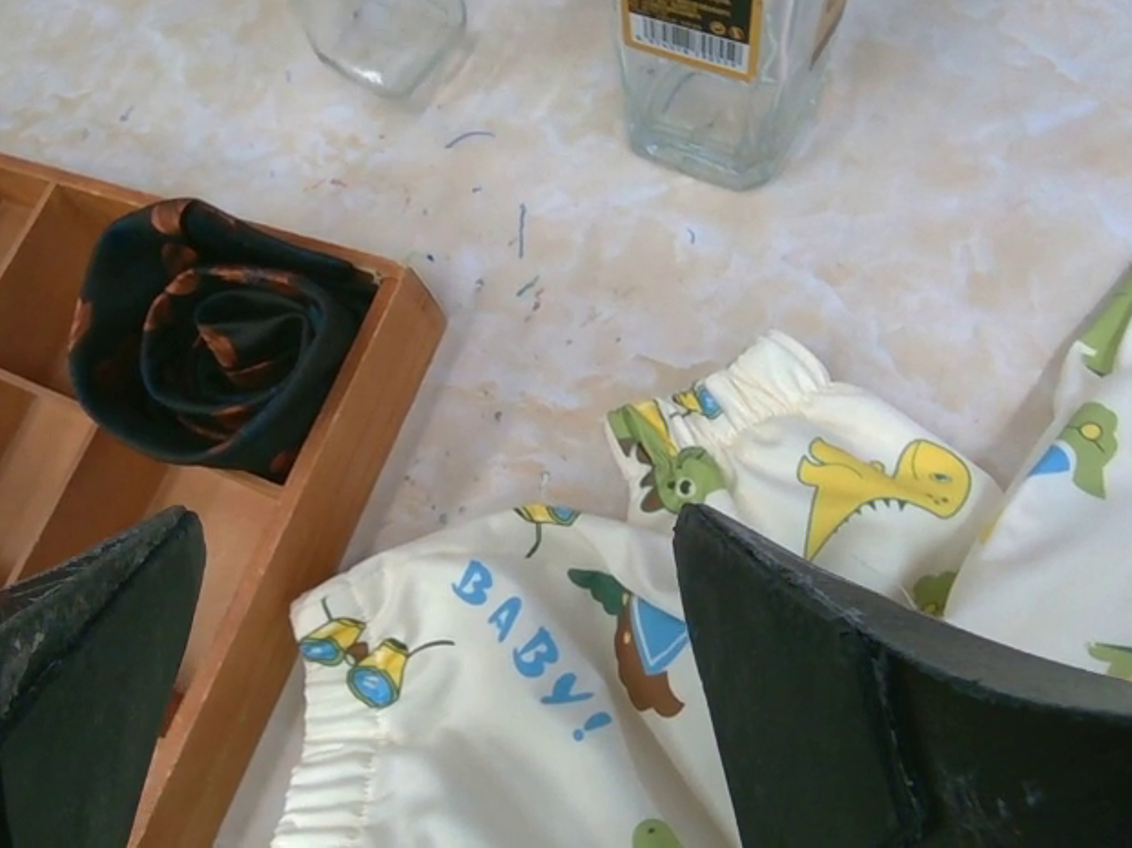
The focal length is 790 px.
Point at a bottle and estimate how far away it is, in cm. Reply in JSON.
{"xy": [724, 37], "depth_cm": 22.9}
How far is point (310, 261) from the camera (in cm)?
26.8
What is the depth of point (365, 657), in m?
0.252
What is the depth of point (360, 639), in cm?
25.3
